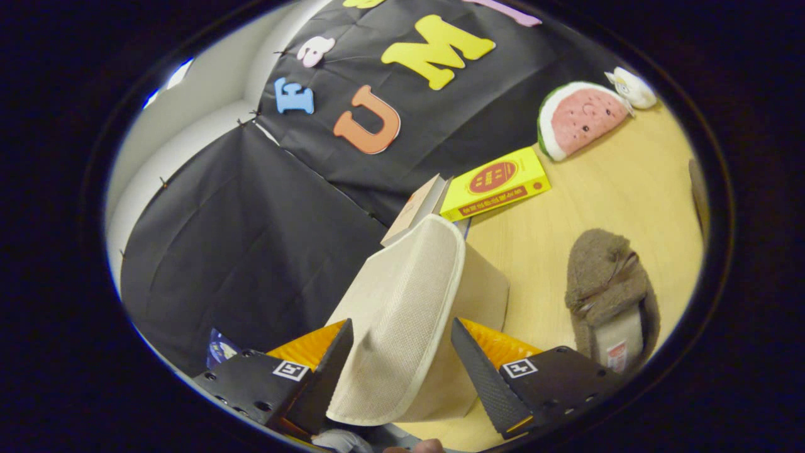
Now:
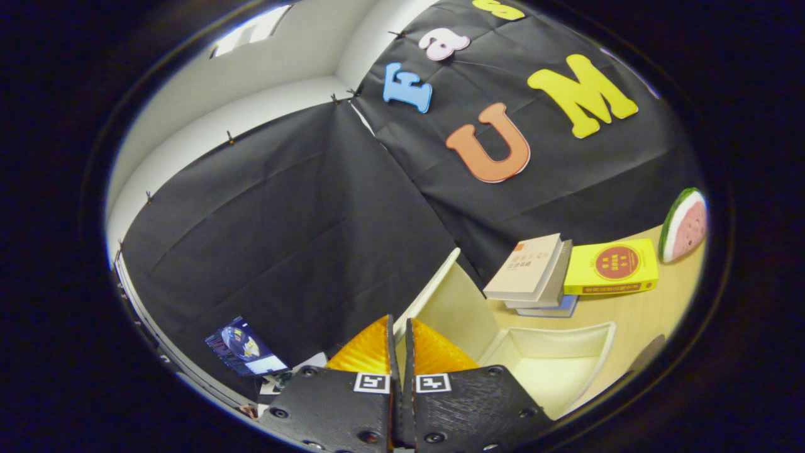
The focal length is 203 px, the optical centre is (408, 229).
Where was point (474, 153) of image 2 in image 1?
[357, 133]
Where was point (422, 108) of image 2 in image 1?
[309, 110]
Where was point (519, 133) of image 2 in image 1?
[385, 104]
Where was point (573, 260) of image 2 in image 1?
[450, 190]
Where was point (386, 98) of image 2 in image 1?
[280, 110]
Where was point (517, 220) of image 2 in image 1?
[411, 177]
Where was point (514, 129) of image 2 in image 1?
[381, 102]
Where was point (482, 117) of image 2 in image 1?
[354, 102]
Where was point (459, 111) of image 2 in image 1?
[337, 102]
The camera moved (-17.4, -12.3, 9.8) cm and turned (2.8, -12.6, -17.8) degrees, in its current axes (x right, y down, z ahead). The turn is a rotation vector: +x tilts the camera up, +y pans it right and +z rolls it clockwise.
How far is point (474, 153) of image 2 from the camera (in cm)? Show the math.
Match in image 1: (357, 133)
Lens distortion: too large to triangulate
Estimated depth: about 76.6 cm
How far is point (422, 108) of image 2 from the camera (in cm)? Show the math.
Match in image 1: (309, 110)
Lens distortion: too large to triangulate
Estimated depth: about 79.3 cm
